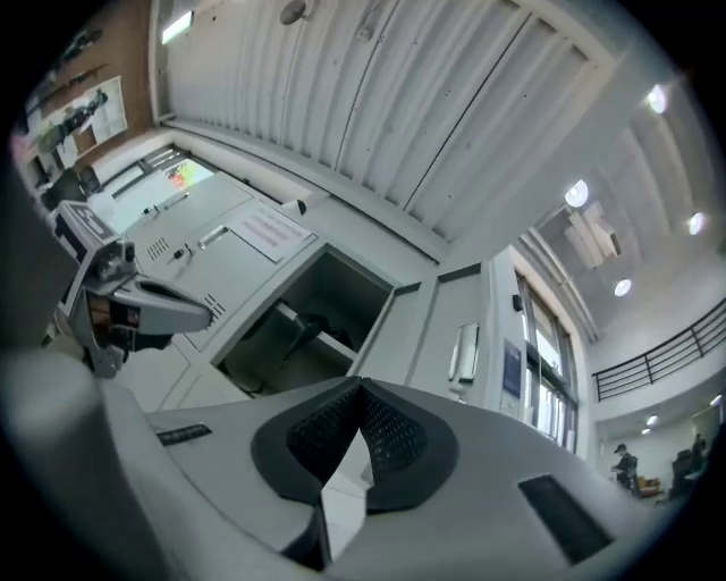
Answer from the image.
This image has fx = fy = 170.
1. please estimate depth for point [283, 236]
roughly 17.7 inches
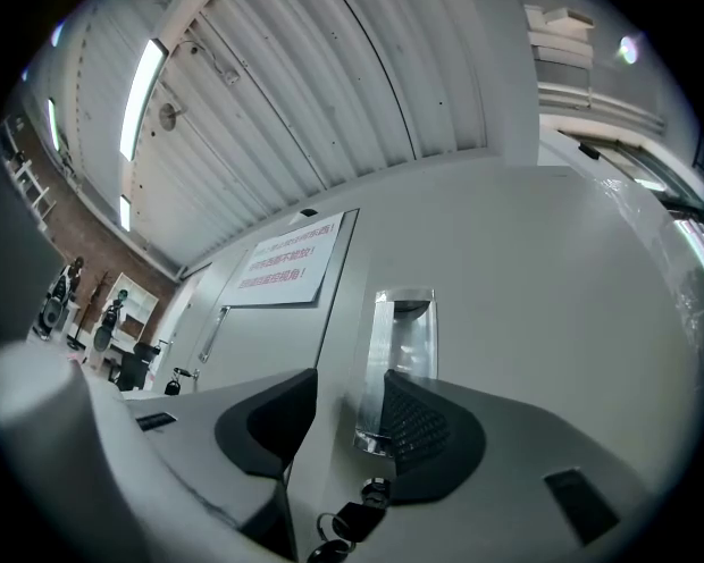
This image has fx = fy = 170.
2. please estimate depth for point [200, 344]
roughly 9.0 inches
